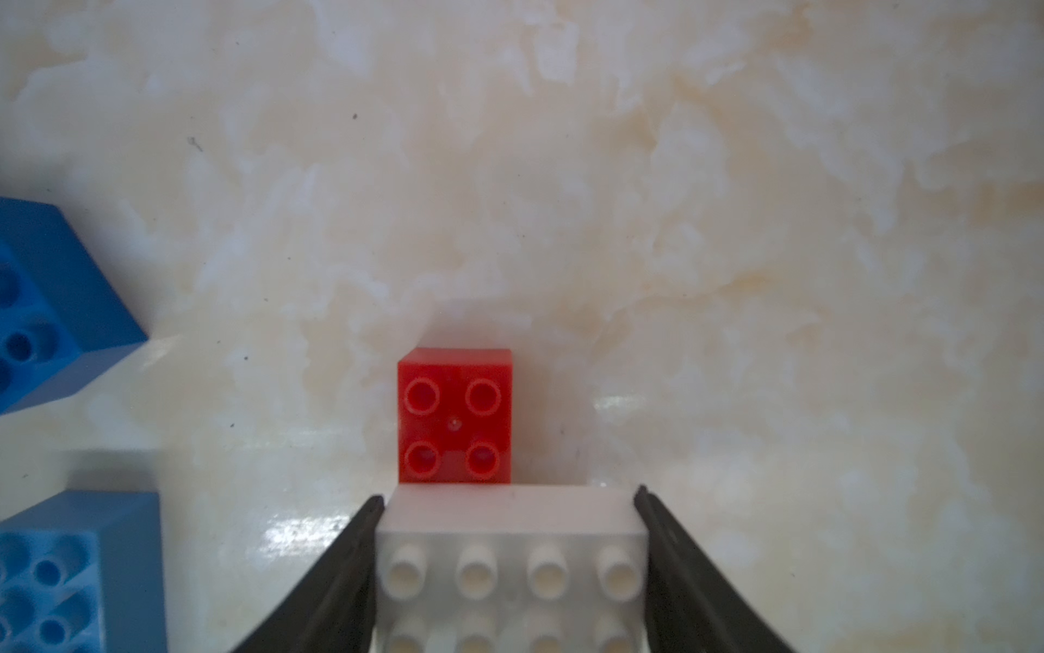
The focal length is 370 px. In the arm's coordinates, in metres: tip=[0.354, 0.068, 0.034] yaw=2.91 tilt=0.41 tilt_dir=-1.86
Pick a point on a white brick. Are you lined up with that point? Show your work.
White brick: at (510, 566)
Where the gripper would land: (513, 524)
Offset right in the image ≈ -0.001 m
Offset up in the image ≈ 0.005 m (measured in the arm's xy plane; from this camera angle, the point appears below the landing spot)
Image right, in the arm's axes = (cos(yaw), sin(yaw)) = (cos(2.91), sin(2.91)) = (-0.973, 0.230)
Image up, in the arm's axes = (-sin(yaw), cos(yaw)) = (-0.230, -0.973)
Move = offset right × image right + offset up × image up = -0.001 × (-0.973, 0.230) + 0.005 × (-0.230, -0.973) = (0.000, -0.005) m
Target = tip + move = (0.354, 0.068) + (0.000, -0.005) = (0.354, 0.063) m
Distance to move = √(0.000² + (-0.005)²) = 0.005 m
Lined up (within 0.02 m)? 0.005 < 0.02, so yes
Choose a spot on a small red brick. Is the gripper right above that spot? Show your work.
Small red brick: at (455, 416)
Where the gripper would land: (513, 524)
Offset right in the image ≈ -0.015 m
Offset up in the image ≈ 0.027 m
Image right, in the arm's axes = (cos(yaw), sin(yaw)) = (cos(2.91), sin(2.91)) = (-0.973, 0.230)
Image up, in the arm's axes = (-sin(yaw), cos(yaw)) = (-0.230, -0.973)
Move = offset right × image right + offset up × image up = -0.015 × (-0.973, 0.230) + 0.027 × (-0.230, -0.973) = (0.008, -0.030) m
Target = tip + move = (0.354, 0.068) + (0.008, -0.030) = (0.362, 0.038) m
Distance to move = √(0.008² + (-0.030)²) = 0.031 m
Lined up (within 0.02 m)? 0.031 ≥ 0.02, so no
